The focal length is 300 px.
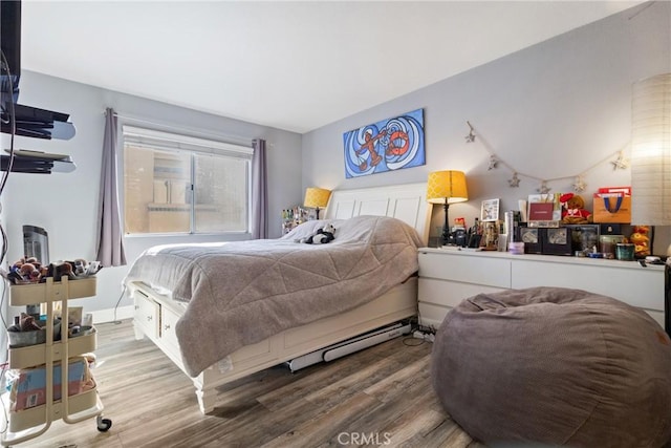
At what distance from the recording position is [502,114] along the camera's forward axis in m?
2.66

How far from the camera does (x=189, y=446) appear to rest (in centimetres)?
133

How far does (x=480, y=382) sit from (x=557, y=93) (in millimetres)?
2282

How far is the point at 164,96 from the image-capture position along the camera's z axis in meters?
3.32

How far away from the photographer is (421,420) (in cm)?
148

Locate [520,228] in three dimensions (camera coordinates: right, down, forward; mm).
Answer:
(1406, 32, 2299)

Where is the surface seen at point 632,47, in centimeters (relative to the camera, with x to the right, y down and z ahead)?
(200, -119, 204)

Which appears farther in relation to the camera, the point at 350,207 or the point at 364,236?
the point at 350,207

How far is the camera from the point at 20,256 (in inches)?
107

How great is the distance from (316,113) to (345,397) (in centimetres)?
330

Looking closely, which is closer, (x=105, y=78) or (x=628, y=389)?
(x=628, y=389)

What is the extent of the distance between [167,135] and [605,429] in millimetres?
4166

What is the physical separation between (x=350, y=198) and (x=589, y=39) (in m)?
2.56

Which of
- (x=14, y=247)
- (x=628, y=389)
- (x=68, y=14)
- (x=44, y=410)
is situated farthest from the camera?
(x=14, y=247)

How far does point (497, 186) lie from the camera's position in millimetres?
2680

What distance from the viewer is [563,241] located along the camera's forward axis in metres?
2.10

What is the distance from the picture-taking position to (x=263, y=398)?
1.70 meters

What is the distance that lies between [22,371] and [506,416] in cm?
203

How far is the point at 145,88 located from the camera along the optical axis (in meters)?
3.14

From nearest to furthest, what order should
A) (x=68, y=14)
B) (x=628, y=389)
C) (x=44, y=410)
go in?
(x=628, y=389)
(x=44, y=410)
(x=68, y=14)

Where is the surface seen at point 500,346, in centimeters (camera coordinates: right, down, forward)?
(72, 54, 133)

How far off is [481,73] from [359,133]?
4.94 ft

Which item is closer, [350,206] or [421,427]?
[421,427]
